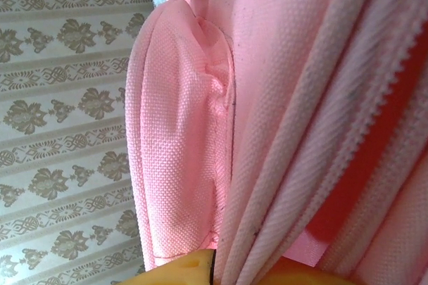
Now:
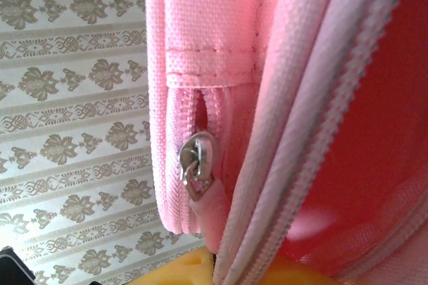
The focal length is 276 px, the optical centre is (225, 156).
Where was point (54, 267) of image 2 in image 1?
out of view
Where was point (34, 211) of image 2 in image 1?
[23, 251]
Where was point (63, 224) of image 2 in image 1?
[54, 262]
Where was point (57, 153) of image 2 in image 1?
[46, 187]
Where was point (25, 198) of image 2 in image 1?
[13, 237]
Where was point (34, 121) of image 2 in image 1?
[21, 156]
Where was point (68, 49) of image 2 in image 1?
[56, 80]
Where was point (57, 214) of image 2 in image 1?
[48, 252]
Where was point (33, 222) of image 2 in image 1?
[22, 263]
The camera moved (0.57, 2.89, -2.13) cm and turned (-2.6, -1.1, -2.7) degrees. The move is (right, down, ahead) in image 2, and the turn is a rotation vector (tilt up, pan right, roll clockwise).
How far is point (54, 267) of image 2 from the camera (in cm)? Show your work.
Same point in image 1: out of view, so can't triangulate
Depth by eye ≈ 62.6 cm
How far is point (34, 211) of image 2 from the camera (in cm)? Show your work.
Same point in image 1: (23, 251)
Lens distortion: small
With the camera's turn undone = (23, 251) rotated by (2.6, 1.1, 2.7) degrees = (30, 227)
Shift in y = 227 - 211 = 16 px
Pixels from centre = 227 - 156 = 71 px
Depth = (focal length × move down - pixels from centre × move ahead) / shift = (276 × 2.89 - 71 × (-2.13)) / 16 = (797.64 - (-151.23)) / 16 = 948.87 / 16 = 59.3 cm
